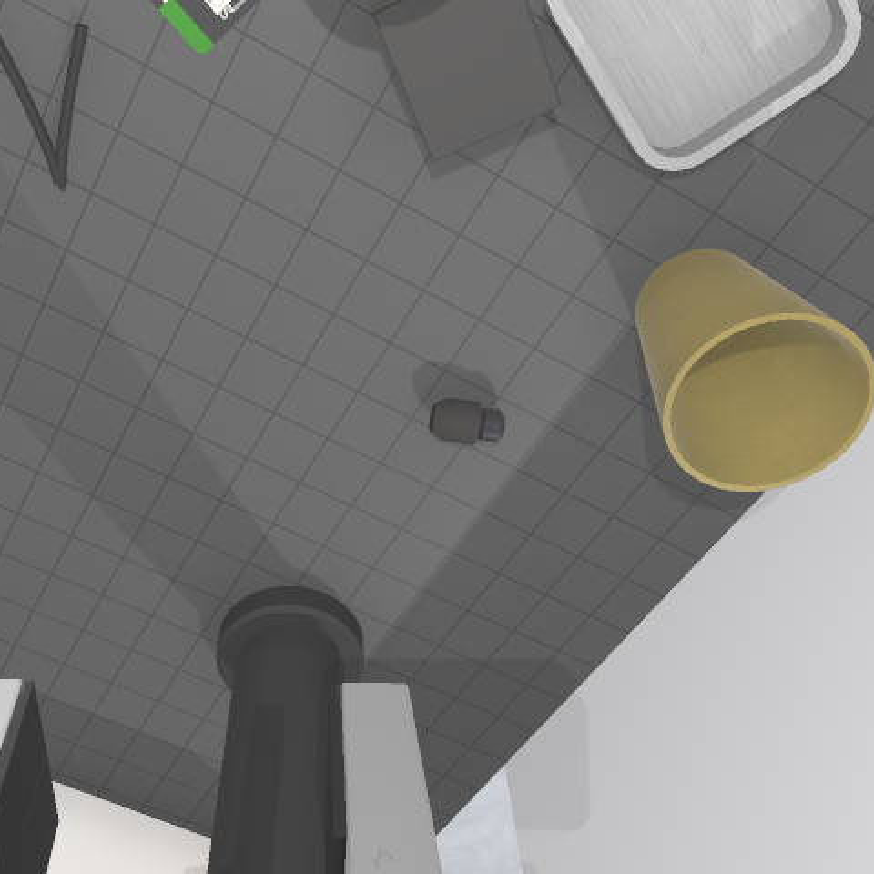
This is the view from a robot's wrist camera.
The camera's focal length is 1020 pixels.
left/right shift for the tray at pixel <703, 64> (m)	0.184 to the right
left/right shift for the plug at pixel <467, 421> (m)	0.094 to the right
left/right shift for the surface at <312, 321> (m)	0.015 to the right
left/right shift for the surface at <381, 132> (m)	0.046 to the right
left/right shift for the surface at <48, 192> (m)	0.112 to the left
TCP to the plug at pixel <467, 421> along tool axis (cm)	38.1
